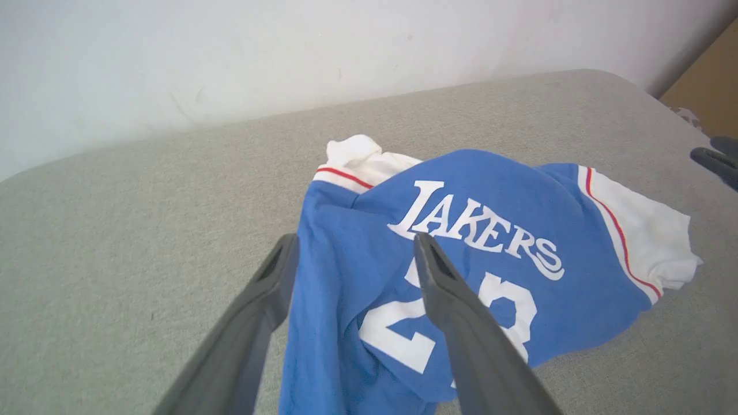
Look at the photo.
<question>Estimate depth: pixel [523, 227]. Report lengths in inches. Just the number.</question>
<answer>9.8</answer>
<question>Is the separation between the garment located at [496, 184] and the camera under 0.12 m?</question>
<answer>no</answer>
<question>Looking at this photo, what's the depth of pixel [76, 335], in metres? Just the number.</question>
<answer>0.222</answer>
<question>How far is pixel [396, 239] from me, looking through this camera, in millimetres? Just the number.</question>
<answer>254</answer>
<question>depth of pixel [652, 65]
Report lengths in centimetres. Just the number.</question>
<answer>71.7</answer>
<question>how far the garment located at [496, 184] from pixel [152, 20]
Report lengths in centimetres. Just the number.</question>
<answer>45.8</answer>
